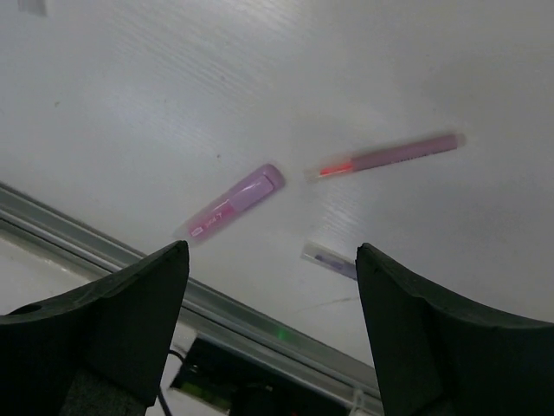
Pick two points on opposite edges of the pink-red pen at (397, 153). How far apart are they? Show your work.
Real span ≈ 11.9 cm
Edges: (306, 174), (462, 139)
Span in pixels = sqrt((462 - 306)^2 + (174 - 139)^2) = 160 px
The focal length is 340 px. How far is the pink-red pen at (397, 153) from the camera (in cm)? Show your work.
Depth = focal length * real span / span in pixels = 340 * 11.9 / 160 = 25.3 cm
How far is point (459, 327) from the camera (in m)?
0.062
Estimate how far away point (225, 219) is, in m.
0.301
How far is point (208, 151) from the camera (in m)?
0.284
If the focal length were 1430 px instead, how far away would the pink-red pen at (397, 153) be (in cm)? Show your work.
Depth = focal length * real span / span in pixels = 1430 * 11.9 / 160 = 106.4 cm
